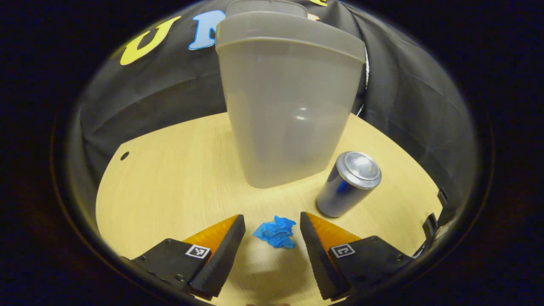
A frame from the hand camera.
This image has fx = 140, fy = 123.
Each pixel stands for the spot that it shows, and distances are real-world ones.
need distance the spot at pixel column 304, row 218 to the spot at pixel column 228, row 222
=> 8.0 cm.
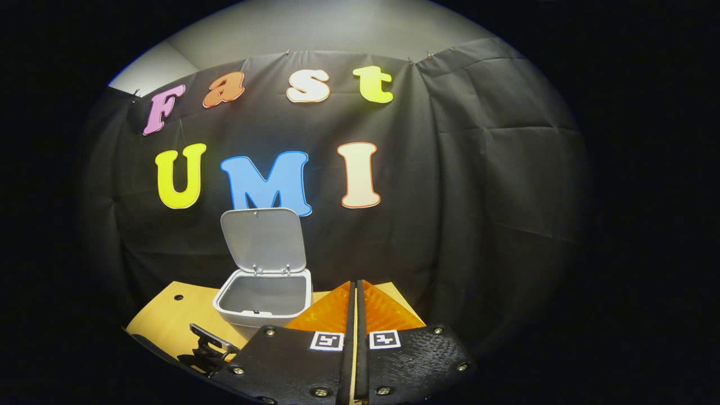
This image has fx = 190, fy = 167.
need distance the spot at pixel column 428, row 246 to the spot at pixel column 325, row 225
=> 51.4 cm.
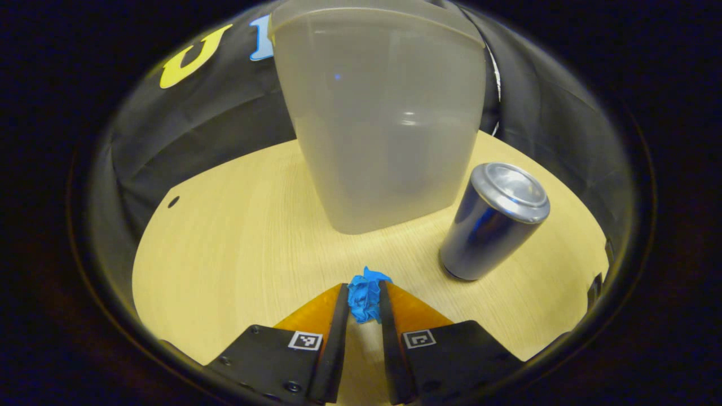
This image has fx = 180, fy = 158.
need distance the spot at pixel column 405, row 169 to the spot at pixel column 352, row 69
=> 9.6 cm.
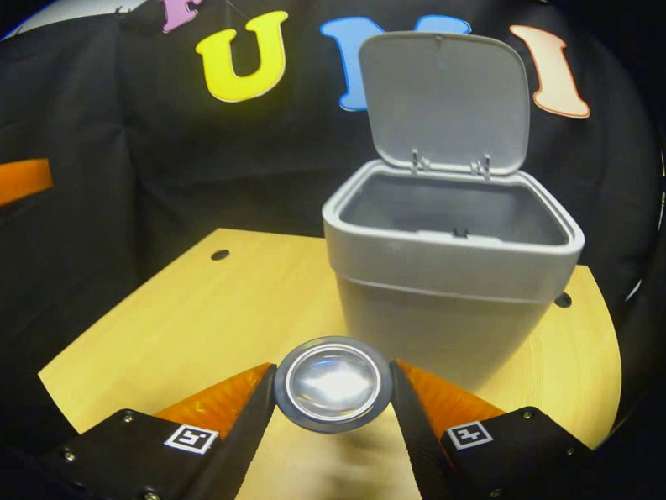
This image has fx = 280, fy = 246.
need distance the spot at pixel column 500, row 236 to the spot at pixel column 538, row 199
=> 8.8 cm.
